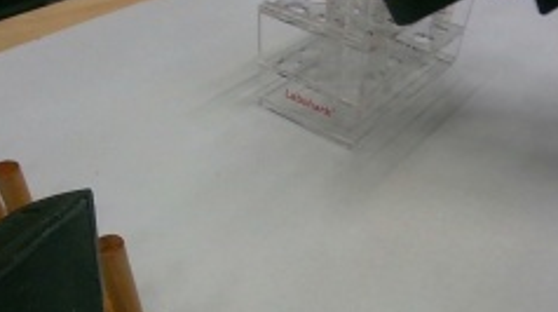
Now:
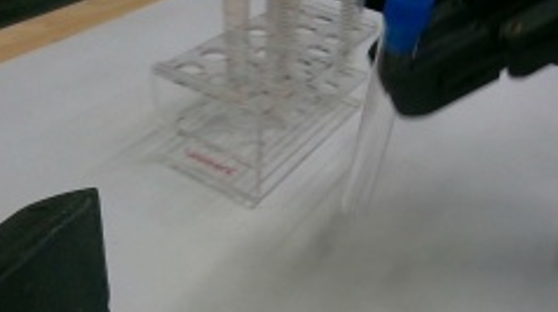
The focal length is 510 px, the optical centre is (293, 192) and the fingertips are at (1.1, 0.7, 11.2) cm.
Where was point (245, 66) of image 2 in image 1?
[348, 9]
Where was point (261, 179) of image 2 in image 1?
[361, 120]
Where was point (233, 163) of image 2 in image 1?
[333, 103]
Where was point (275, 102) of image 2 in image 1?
[382, 39]
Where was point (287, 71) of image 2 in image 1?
[388, 15]
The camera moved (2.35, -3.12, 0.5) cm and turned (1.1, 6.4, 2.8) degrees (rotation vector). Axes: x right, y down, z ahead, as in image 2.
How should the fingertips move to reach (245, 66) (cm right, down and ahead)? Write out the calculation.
Same point in image 1: (348, 9)
Lens distortion: small
With the camera's turn undone = (348, 9) rotated by (-1.1, -6.4, -2.8) degrees = (282, 20)
Shift in y = 20 − 66 = -46 px
Pixels from centre = 20 − 192 = -172 px
Depth = (focal length × move down − pixels from centre × move ahead) / shift = (510 × (-3.12) − (-172) × 0.5) / (-46) = (-1591.2 − (-86)) / (-46) = -1505.2 / (-46) = 32.7 cm
Right of the camera = (x − centre x) × depth / focal length = (245 − 293) × 32.7 / 510 = -3.1 cm
Down from the camera = (y − centre y) × depth / focal length = (66 − 192) × 32.7 / 510 = -8.1 cm
From the fingertips = (right, down, depth) − fingertips = (-3.1, -8.1, 32.7) − (1.1, 0.7, 11.2) = (-4.2, -8.8, 21.5) cm
Between the fingers? no
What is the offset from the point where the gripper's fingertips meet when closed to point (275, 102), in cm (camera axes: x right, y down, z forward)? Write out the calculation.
Same point in image 1: (382, 39)
Lens distortion: small
With the camera's turn undone = (382, 39) rotated by (-1.1, -6.4, -2.8) degrees = (317, 49)
Shift in y = 49 − 102 = -53 px
Pixels from centre = 49 − 192 = -143 px
Depth = (focal length × move down − pixels from centre × move ahead) / shift = (510 × (-3.12) − (-143) × 0.5) / (-53) = (-1591.2 − (-71.5)) / (-53) = -1519.7 / (-53) = 28.7 cm
Right of the camera = (x − centre x) × depth / focal length = (275 − 293) × 28.7 / 510 = -1.0 cm
Down from the camera = (y − centre y) × depth / focal length = (102 − 192) × 28.7 / 510 = -5.1 cm
From the fingertips = (right, down, depth) − fingertips = (-1.0, -5.1, 28.7) − (1.1, 0.7, 11.2) = (-2.1, -5.8, 17.5) cm
Between the fingers? no
